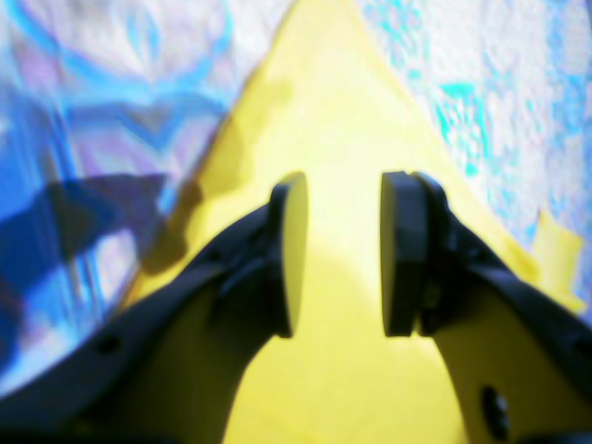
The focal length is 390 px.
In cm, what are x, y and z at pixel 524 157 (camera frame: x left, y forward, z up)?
(-26.4, 41.5, 7.5)

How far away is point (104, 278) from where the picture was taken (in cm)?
17.1

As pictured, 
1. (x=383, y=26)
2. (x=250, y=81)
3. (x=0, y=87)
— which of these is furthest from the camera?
(x=383, y=26)

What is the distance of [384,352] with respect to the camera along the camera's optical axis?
275mm

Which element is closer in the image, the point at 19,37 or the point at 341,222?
the point at 19,37

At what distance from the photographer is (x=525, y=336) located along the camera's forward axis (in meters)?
0.06

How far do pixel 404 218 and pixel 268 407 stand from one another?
0.17m

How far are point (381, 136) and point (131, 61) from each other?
0.16 metres

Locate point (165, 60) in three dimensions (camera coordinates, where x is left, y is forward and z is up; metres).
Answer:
(0.055, 0.180, 0.070)

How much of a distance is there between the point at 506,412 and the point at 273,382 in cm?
16.8

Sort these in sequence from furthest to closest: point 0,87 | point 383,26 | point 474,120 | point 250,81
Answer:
point 474,120
point 383,26
point 250,81
point 0,87

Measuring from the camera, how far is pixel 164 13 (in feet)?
0.59

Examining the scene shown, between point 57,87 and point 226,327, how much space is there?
0.13 m

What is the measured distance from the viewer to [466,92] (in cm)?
33.1

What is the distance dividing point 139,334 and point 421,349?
0.28 metres

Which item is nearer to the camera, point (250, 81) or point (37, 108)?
point (37, 108)

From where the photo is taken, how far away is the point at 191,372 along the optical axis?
0.07m

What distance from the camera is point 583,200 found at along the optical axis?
56.9 centimetres

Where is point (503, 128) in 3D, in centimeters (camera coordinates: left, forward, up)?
(-21.8, 38.1, 9.9)

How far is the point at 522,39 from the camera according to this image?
1.333 feet

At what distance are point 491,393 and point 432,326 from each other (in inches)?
0.95

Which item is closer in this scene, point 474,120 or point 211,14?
point 211,14

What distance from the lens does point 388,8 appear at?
26.4 centimetres
